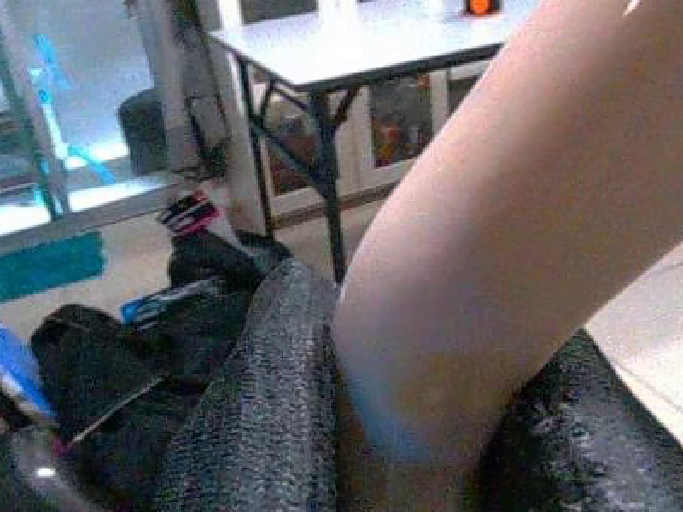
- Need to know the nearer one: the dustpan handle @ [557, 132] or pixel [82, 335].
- the dustpan handle @ [557, 132]
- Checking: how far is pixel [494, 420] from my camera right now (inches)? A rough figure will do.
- ~3 in
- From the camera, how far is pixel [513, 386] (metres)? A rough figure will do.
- ~0.07 m
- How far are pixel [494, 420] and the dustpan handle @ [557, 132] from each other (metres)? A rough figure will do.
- ~0.03 m
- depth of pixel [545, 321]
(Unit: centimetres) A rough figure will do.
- ~6 cm
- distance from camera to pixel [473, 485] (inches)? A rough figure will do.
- ~3 in
